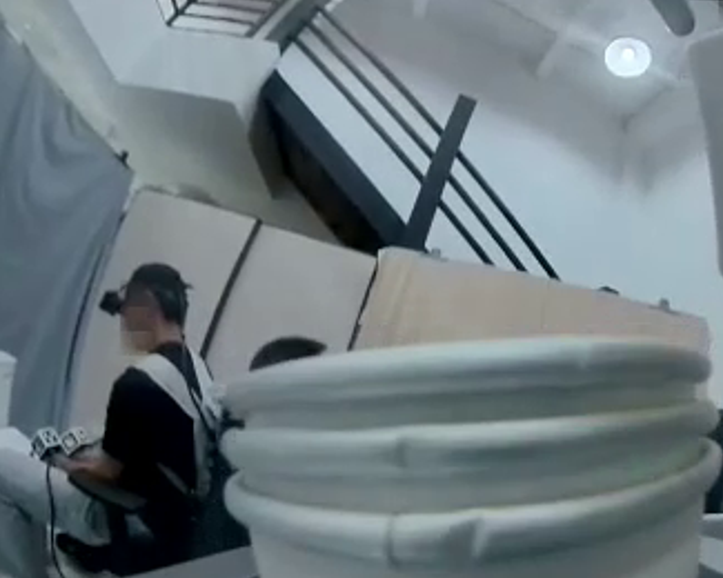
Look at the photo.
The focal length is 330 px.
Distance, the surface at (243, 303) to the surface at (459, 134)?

Straight line: 1.72m.

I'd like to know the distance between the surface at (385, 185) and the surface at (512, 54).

Around 3.82m.

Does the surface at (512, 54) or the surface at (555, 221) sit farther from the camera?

Looks like the surface at (512, 54).

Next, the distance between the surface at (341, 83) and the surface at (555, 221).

I'd say 2.70m.

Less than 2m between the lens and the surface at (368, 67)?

no

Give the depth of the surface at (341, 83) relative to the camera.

2.40m.

